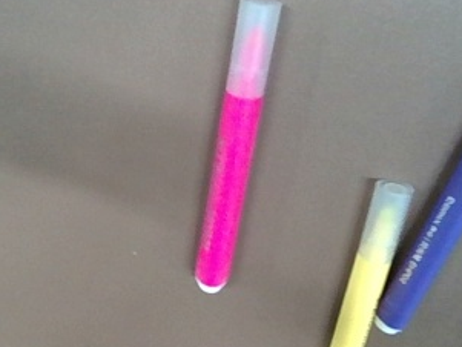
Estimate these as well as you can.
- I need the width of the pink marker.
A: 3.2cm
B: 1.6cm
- B: 1.6cm
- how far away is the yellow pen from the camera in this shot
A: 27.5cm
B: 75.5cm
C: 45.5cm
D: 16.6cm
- A: 27.5cm
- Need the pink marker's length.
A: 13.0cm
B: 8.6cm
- A: 13.0cm
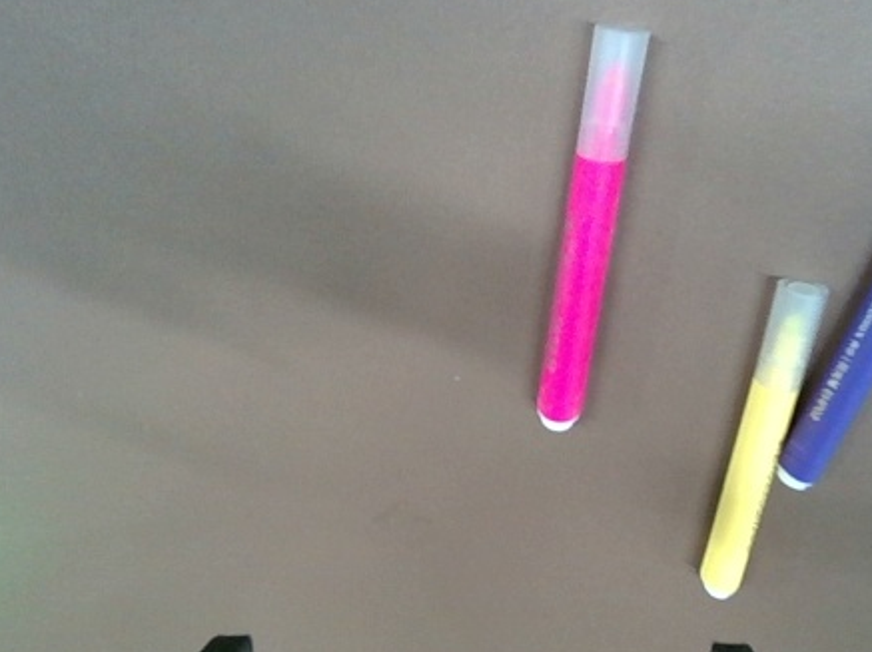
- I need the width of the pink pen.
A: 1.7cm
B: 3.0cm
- A: 1.7cm
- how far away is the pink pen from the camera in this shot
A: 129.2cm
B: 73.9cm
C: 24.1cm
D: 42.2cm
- C: 24.1cm
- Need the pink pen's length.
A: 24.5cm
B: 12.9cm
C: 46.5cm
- B: 12.9cm
